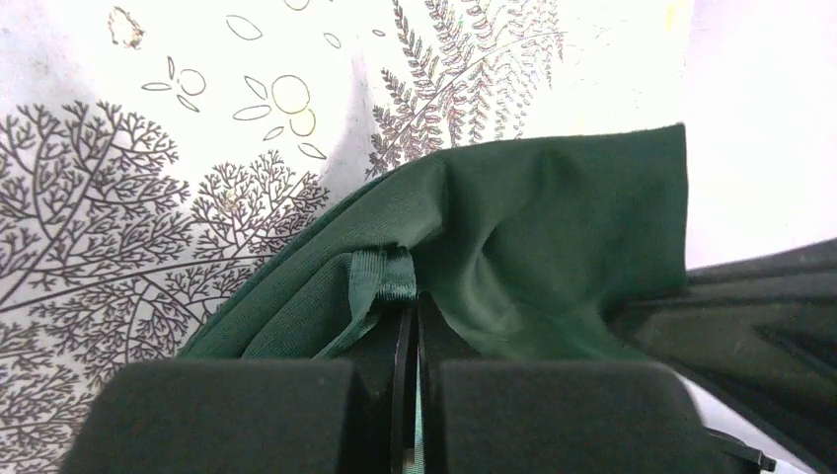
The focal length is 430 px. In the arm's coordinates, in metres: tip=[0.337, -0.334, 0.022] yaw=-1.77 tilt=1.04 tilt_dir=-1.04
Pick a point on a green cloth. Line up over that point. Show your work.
Green cloth: at (533, 224)
Where the gripper would land: (414, 295)
Gap right in the picture ≈ 0.009 m
Gap up in the picture ≈ 0.029 m
Picture right, in the arm's axes = (cos(yaw), sin(yaw)) = (cos(-1.77), sin(-1.77)) = (-0.198, -0.980)
Picture up, in the arm's axes = (-sin(yaw), cos(yaw)) = (0.980, -0.198)
Move = gap right × picture right + gap up × picture up = 0.009 × (-0.198, -0.980) + 0.029 × (0.980, -0.198) = (0.027, -0.015) m
Target = tip + move = (0.337, -0.334) + (0.027, -0.015) = (0.364, -0.349) m
Distance to move = √(0.027² + (-0.015)²) = 0.031 m
Already lined up (within 0.02 m)? 0.031 ≥ 0.02, so no
